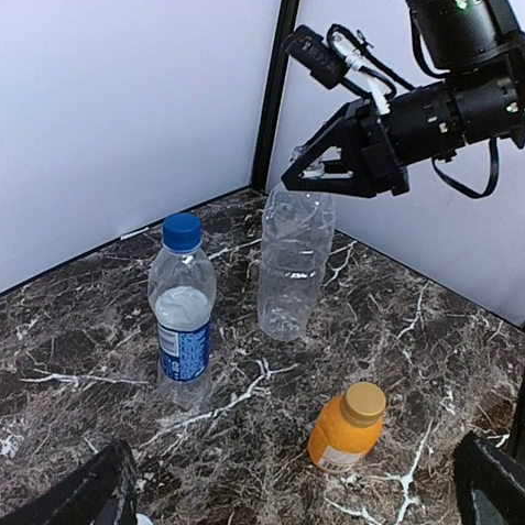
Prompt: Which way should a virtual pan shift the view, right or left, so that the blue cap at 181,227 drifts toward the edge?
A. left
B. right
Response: B.

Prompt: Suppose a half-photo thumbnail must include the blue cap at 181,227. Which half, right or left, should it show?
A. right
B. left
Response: B.

